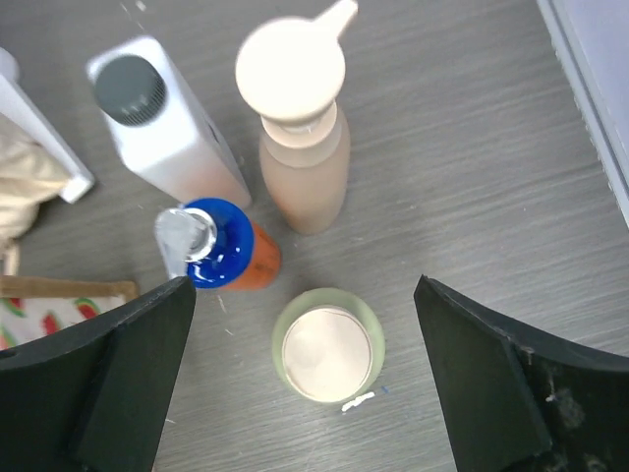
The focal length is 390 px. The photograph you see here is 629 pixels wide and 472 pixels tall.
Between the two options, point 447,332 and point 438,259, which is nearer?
point 447,332

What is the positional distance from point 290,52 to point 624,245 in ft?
1.160

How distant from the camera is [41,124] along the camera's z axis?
37.2cm

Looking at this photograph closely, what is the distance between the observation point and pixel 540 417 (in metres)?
0.069

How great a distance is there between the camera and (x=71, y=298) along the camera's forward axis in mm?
277

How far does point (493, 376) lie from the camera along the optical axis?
0.285 feet

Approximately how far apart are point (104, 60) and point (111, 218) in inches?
7.84

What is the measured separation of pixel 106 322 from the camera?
9.8 cm

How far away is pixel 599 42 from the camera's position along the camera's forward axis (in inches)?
14.50

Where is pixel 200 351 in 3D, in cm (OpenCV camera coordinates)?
(-10.0, 10.2, 35.2)

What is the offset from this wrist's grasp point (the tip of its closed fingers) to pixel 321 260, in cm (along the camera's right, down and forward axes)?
(1.4, 0.0, 20.9)

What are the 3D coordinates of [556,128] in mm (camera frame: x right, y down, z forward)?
(236, -107, 364)

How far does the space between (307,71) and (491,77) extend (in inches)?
11.42

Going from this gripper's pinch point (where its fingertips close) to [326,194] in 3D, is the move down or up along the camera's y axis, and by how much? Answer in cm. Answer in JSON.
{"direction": "up", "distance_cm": 4.9}

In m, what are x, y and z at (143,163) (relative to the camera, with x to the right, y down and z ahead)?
(-0.092, -0.043, 0.213)

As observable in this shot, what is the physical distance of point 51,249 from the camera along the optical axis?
375 mm

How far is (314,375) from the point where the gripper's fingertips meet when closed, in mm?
81

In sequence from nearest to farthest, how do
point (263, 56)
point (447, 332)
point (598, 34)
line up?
1. point (447, 332)
2. point (263, 56)
3. point (598, 34)

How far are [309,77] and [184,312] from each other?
0.109 m

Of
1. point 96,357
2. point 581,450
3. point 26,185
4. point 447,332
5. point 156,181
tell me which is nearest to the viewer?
point 581,450

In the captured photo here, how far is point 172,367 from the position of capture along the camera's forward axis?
0.128 meters

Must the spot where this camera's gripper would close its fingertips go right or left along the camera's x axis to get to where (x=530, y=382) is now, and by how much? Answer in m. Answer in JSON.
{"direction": "right", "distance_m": 0.044}

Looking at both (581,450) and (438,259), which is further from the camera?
(438,259)

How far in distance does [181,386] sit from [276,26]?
307 mm

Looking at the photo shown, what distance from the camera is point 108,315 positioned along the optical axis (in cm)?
10.4

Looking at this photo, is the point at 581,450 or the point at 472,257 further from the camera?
the point at 472,257

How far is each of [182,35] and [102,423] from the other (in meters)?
0.413
